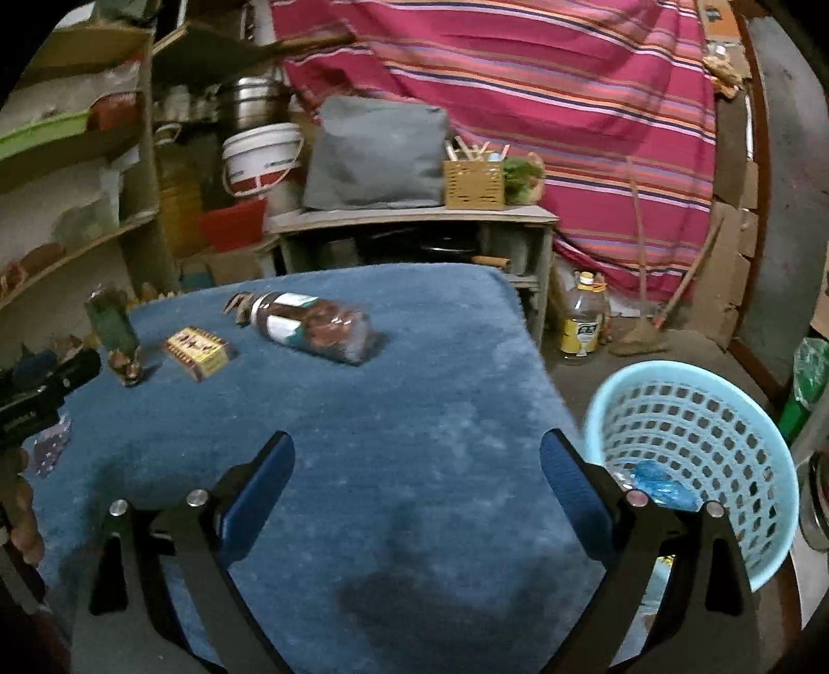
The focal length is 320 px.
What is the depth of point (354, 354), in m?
0.297
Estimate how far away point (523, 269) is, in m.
0.837
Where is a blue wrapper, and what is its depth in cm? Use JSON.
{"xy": [658, 485], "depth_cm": 26.8}
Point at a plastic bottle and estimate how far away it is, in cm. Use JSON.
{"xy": [583, 322], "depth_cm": 100.2}
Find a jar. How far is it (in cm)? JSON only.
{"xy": [311, 327], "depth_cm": 29.9}
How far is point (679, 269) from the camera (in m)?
1.085
